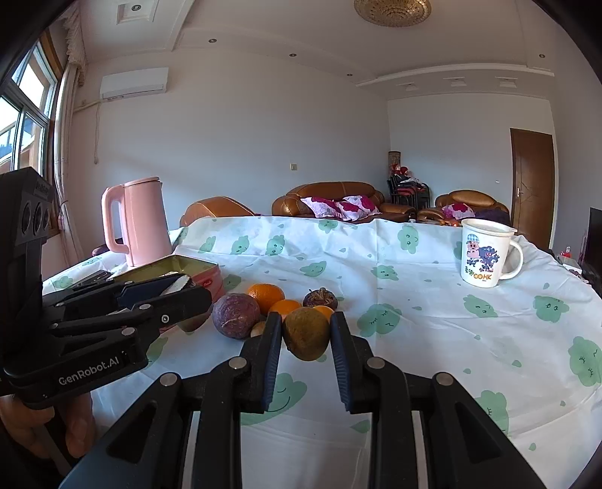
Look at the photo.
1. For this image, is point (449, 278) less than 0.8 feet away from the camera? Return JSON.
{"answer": false}
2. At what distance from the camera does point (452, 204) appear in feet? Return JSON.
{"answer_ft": 10.0}
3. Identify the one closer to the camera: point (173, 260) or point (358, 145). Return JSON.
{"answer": "point (173, 260)"}
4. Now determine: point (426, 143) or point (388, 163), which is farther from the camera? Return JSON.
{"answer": "point (388, 163)"}
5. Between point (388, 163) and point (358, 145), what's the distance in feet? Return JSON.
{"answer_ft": 3.3}
